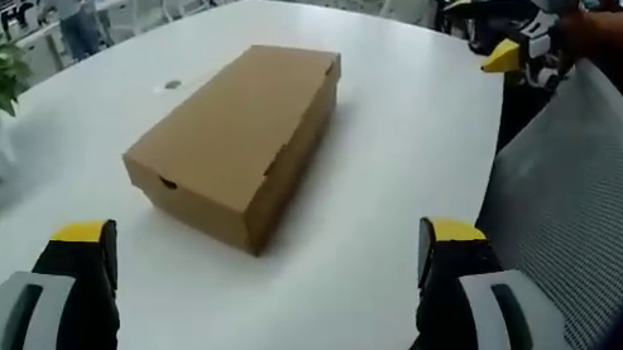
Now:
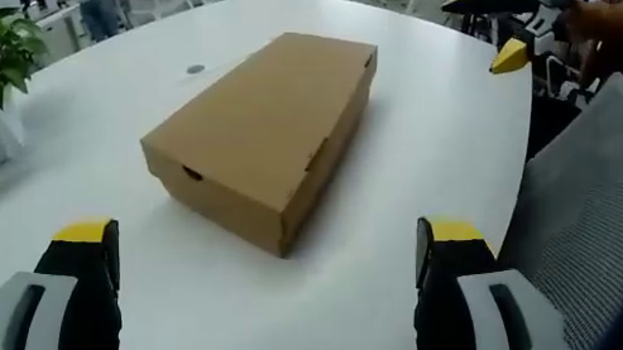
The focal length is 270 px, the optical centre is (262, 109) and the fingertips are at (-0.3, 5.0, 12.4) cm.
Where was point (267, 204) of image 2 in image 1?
[231, 206]
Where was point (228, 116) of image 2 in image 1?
[198, 130]
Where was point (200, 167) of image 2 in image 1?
[174, 177]
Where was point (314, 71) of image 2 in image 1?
[277, 82]
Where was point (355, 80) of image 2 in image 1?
[315, 88]
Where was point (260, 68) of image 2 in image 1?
[230, 81]
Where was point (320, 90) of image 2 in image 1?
[283, 99]
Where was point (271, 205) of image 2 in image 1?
[234, 207]
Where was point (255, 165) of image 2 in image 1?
[221, 172]
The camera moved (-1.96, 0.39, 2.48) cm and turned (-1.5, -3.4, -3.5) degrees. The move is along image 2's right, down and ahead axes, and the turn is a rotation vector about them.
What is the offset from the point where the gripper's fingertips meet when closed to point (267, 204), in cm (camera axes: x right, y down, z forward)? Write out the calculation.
Same point in image 1: (231, 206)
Lens distortion: too large to triangulate
Estimated depth: about 17.5 cm
Right of the camera: about 0.3 cm
Down from the camera: about 6.4 cm
Offset = (right, down, depth) - fingertips = (0.3, 6.4, 17.5) - (-0.3, 5.0, 12.4) = (0.6, 1.4, 5.1) cm
Between the fingers? no
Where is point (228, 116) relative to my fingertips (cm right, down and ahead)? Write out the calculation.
Same point in image 1: (198, 130)
Lens distortion: too large to triangulate
Estimated depth: about 26.0 cm
Right of the camera = (x - centre x) * depth / focal length = (228 - 262) * 26.0 / 270 = -3.3 cm
Down from the camera = (y - centre y) * depth / focal length = (116 - 109) * 26.0 / 270 = 0.7 cm
Offset = (right, down, depth) - fingertips = (-3.3, 0.7, 26.0) - (-0.3, 5.0, 12.4) = (-3.0, -4.3, 13.6) cm
Between the fingers? no
